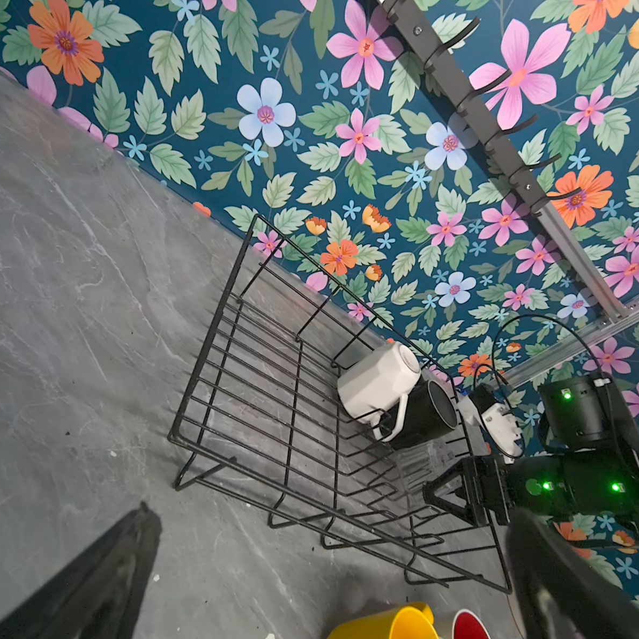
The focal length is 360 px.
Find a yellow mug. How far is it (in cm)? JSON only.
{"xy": [403, 624], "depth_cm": 34.4}
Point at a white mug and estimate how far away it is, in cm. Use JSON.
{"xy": [375, 385], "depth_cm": 51.5}
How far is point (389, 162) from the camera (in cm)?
60.8
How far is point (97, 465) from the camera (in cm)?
31.2
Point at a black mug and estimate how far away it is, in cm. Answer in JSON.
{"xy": [429, 421], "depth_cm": 53.9}
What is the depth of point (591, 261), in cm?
72.4
